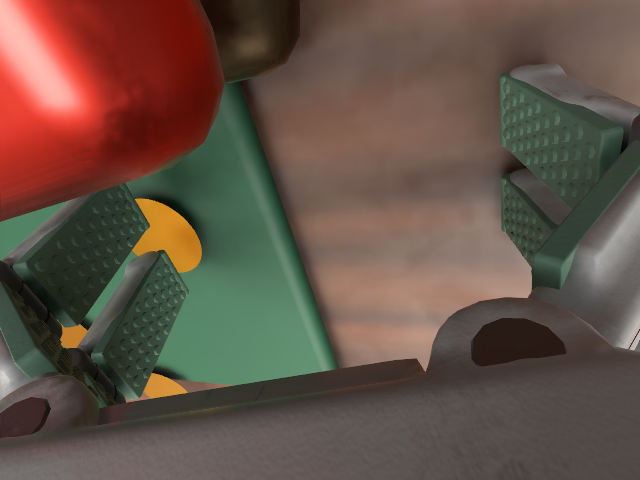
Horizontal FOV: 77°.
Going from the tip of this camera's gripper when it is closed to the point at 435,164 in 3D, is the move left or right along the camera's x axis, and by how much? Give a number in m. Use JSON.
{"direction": "right", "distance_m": 0.038}

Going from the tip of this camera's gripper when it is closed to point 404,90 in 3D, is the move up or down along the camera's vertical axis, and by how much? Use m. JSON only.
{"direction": "up", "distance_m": 0.031}

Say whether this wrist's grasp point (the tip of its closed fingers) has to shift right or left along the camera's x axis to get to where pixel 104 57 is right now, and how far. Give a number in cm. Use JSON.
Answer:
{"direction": "left", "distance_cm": 1.8}

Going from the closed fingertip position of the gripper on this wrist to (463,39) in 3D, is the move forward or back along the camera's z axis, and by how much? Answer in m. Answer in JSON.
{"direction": "back", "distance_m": 0.023}

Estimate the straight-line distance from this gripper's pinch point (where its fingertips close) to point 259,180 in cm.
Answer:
2.3

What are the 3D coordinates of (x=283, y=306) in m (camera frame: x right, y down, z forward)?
(-0.016, 0.028, 0.171)

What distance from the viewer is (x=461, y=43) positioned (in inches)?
4.19

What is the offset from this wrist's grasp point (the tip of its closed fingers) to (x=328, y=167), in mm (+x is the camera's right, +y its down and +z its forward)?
(4, -13, 10)

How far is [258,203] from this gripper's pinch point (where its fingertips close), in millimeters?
24

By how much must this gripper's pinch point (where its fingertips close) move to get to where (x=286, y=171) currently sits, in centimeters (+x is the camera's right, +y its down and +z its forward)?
(-1.1, -1.2, 1.6)

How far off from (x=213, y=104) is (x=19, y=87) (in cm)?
1.8

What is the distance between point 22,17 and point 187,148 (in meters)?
0.018

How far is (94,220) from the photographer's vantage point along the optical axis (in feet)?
0.355

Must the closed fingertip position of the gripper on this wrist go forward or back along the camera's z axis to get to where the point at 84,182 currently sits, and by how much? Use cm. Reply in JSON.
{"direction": "back", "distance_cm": 8.2}

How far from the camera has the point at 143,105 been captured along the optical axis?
0.039 metres

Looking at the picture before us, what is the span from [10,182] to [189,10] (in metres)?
0.028

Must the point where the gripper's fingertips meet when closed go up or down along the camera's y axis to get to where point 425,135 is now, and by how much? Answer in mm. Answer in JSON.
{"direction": "up", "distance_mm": 20}

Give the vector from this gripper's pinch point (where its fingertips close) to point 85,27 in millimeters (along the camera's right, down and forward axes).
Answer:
(-19, -6, -94)

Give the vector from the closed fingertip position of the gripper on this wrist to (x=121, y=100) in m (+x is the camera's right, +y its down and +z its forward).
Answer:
(-0.018, -0.001, -0.091)

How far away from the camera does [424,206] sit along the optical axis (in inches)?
5.46
